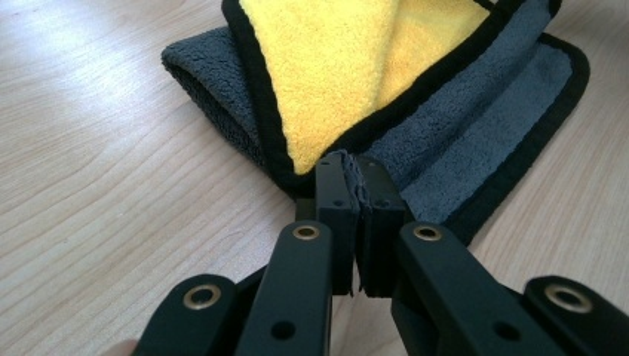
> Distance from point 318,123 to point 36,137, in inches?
5.1in
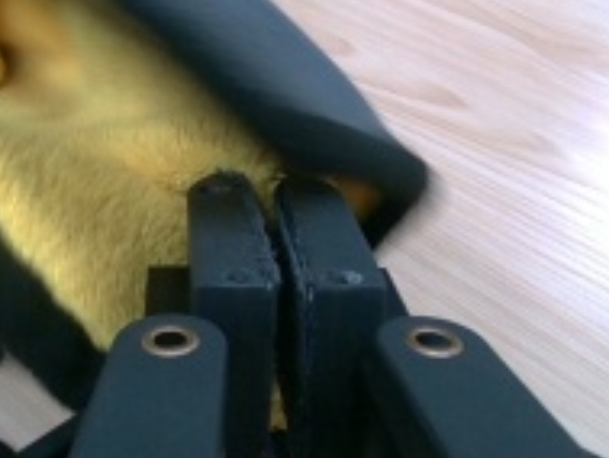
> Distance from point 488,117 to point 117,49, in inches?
6.6in
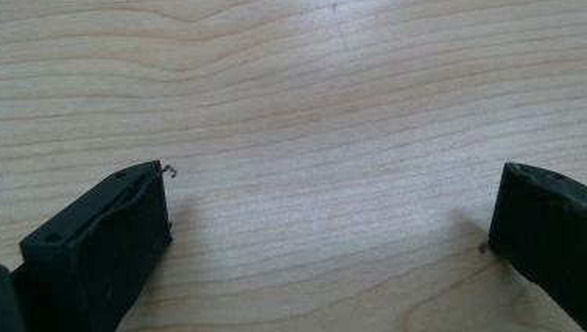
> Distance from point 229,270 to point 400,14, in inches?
4.5in
